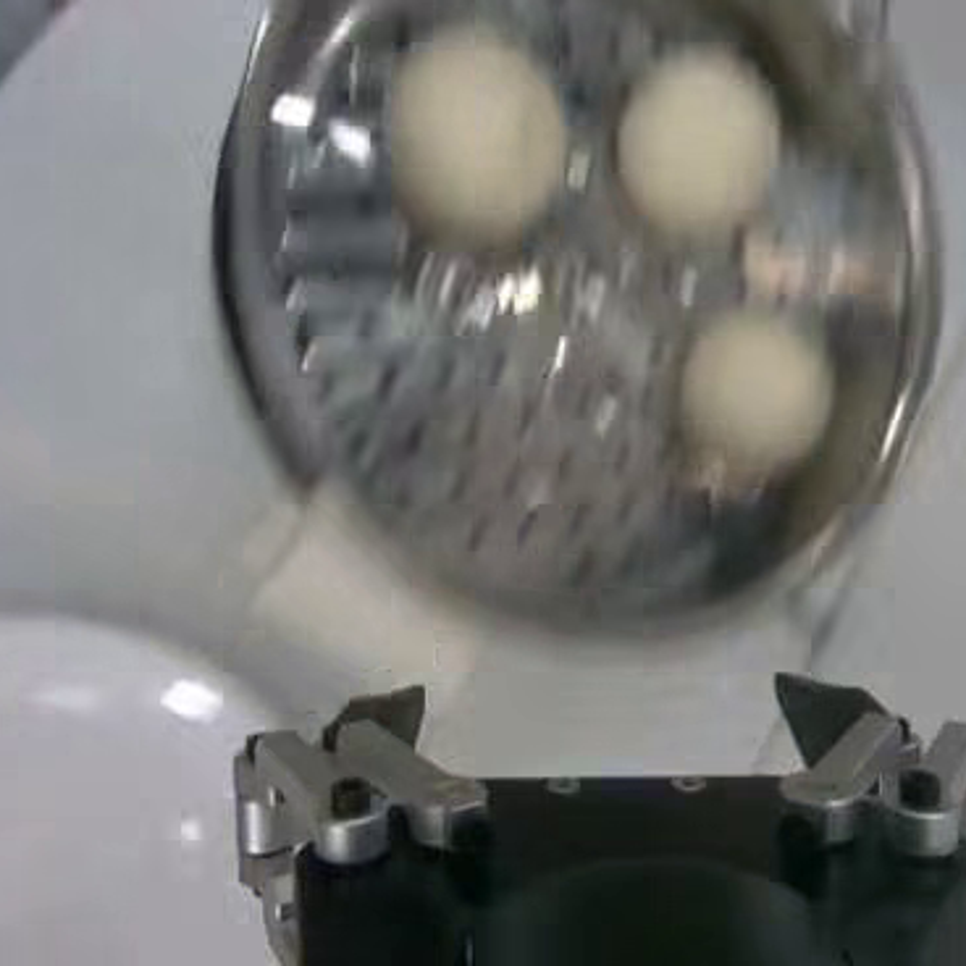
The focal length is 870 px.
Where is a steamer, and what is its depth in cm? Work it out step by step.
Pixel: (350, 368)
Endpoints: (227, 316), (938, 316)
Apparent size = 938 − 227 = 711 px
Real size ≈ 30.2 cm
Depth = focal length × real size ÷ apparent size = 870 × 30.2 ÷ 711 = 37.0 cm
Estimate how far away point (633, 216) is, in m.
0.389
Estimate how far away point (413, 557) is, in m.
0.300
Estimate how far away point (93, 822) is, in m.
0.436
